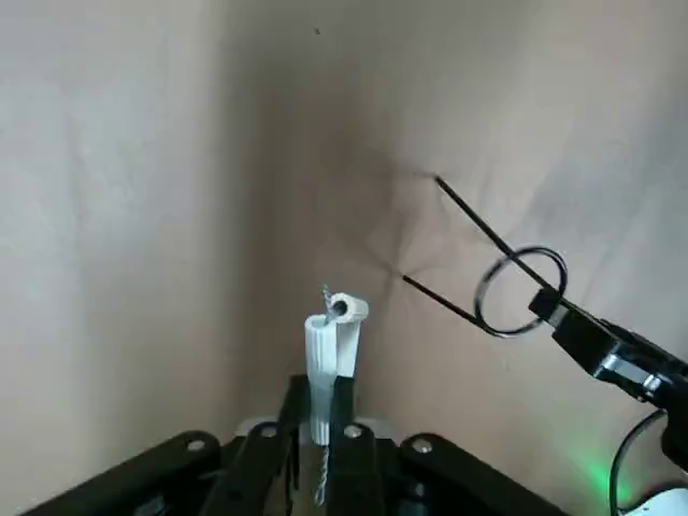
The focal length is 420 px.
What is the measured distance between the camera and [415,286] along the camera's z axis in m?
0.46

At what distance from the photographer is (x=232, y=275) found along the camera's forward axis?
15.87 inches

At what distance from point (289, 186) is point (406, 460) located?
306 mm

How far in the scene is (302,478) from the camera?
538 mm

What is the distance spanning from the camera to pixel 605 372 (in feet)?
0.85

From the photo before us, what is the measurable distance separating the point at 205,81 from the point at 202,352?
0.858ft

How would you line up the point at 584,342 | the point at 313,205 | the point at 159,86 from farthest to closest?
the point at 313,205
the point at 159,86
the point at 584,342

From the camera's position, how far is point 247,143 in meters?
0.35

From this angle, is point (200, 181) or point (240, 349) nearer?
point (200, 181)

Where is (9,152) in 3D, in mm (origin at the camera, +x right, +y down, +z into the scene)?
(-258, -86, 317)

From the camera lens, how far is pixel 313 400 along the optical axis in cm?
15.4

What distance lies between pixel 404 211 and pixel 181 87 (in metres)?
0.23

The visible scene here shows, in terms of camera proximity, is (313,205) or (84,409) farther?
(84,409)

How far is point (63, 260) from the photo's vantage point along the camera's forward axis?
1.184ft

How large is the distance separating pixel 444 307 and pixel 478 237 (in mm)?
91

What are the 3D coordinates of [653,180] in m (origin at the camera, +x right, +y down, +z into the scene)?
(0.347, -0.095, 0.467)

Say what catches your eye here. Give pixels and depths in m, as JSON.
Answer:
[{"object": "white clay triangle", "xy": [321, 372], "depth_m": 0.154}]

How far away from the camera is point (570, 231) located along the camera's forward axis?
1.549 ft
